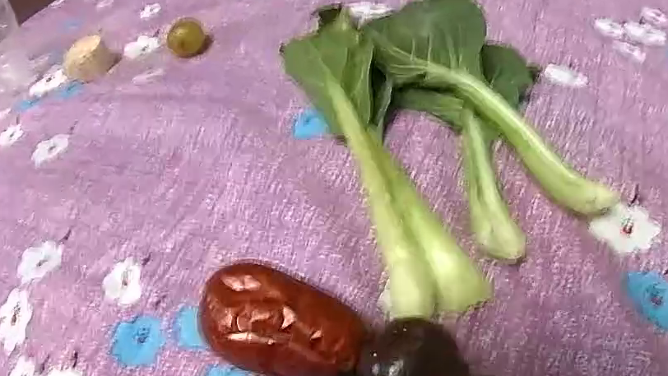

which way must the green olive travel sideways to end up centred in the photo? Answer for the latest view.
Right.
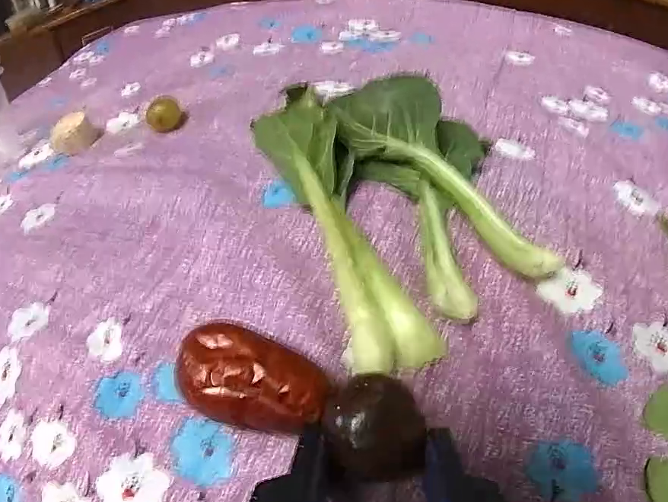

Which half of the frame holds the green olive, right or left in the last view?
Left.
